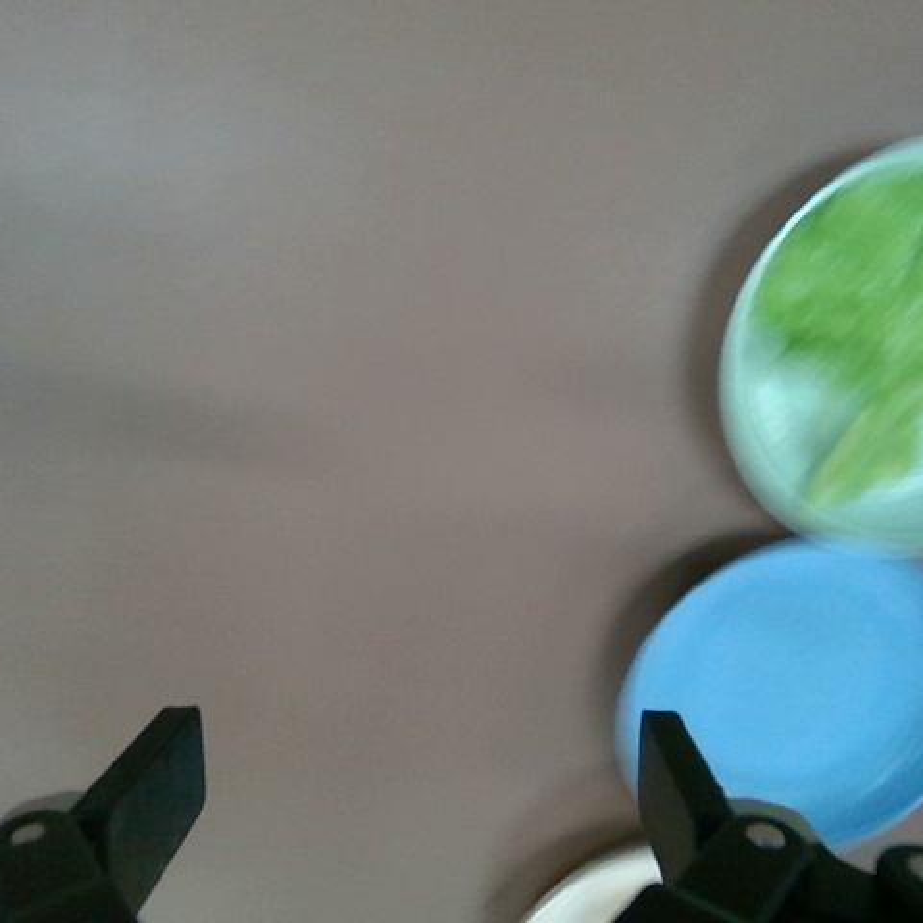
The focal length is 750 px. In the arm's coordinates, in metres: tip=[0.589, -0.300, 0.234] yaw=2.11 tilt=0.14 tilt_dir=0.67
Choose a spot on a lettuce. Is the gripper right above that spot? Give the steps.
Lettuce: pixel (883, 318)
Going straight down, the gripper lands at: (439, 484)
Error right in the picture ≈ 0.221 m
Error up in the picture ≈ 0.085 m
Picture right, in the arm's axes = (cos(yaw), sin(yaw)) = (cos(2.11), sin(2.11)) = (-0.513, 0.858)
Picture up, in the arm's axes = (-sin(yaw), cos(yaw)) = (-0.858, -0.513)
Move = error right × picture right + error up × picture up = 0.221 × (-0.513, 0.858) + 0.085 × (-0.858, -0.513) = (-0.186, 0.146) m
Goal = tip + move = (0.589, -0.300) + (-0.186, 0.146) = (0.403, -0.154) m
Length of the move = √((-0.186)² + 0.146²) = 0.236 m
Lined up (within 0.02 m)? 0.236 ≥ 0.02, so no
